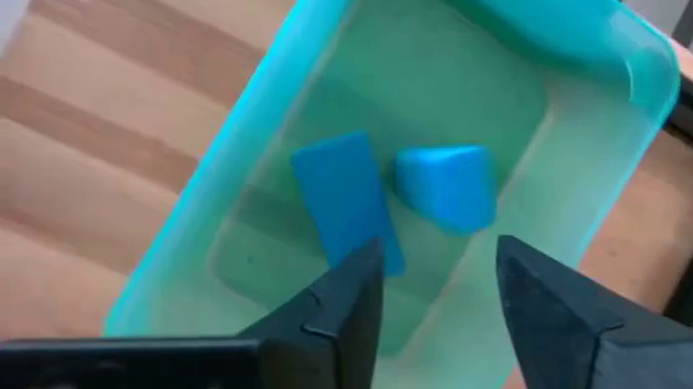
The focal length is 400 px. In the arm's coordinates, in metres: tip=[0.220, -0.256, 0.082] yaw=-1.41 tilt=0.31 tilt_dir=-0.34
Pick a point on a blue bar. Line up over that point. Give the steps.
Blue bar: at (348, 208)
Spot straight below the gripper: (397, 205)
Error right in the image ≈ -0.025 m
Error up in the image ≈ 0.004 m
Image right, in the arm's axes = (cos(yaw), sin(yaw)) = (cos(-1.41), sin(-1.41)) = (0.160, -0.987)
Image up, in the arm's axes = (-sin(yaw), cos(yaw)) = (0.987, 0.160)
Move = error right × image right + error up × image up = -0.025 × (0.160, -0.987) + 0.004 × (0.987, 0.160) = (0.000, 0.025) m
New position = tip + move = (0.220, -0.256) + (0.000, 0.025) = (0.220, -0.231) m
Length of the move = √(0.000² + 0.025²) = 0.025 m
Lined up to begin with (within 0.02 m)? 0.025 ≥ 0.02, so no
